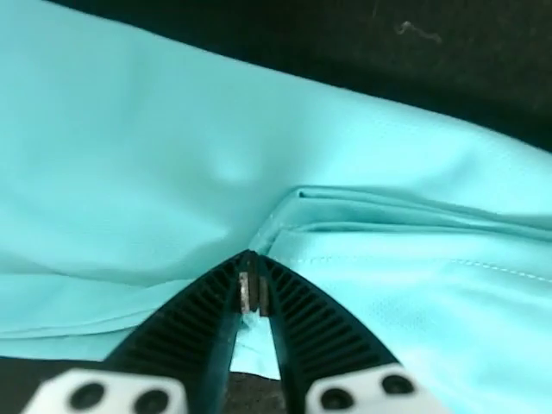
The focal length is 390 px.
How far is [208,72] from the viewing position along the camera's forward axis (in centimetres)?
13.3

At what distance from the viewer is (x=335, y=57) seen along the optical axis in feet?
0.429

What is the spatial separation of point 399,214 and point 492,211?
3.3 centimetres

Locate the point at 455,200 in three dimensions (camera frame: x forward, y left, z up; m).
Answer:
(0.140, -0.066, 0.000)

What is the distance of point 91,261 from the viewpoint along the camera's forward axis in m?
0.162

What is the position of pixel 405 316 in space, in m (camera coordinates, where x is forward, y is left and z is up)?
(0.156, -0.053, -0.046)

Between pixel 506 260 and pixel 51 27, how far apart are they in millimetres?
179

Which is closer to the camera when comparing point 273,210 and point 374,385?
point 374,385

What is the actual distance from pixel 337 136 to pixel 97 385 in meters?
0.101

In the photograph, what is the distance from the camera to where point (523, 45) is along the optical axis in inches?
4.96

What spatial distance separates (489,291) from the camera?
15.0 cm

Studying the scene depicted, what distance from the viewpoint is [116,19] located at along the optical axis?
0.427 feet

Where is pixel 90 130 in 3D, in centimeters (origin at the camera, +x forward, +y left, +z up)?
(14.3, 6.6, 2.6)

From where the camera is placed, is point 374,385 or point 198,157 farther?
point 198,157

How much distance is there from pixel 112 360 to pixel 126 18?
0.106 m

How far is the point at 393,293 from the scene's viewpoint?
154 millimetres

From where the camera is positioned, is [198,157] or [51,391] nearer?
[51,391]

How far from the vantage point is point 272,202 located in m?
0.147

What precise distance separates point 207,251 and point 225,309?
0.186ft

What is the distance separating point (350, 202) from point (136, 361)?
8.9cm

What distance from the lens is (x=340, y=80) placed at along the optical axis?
0.438 feet
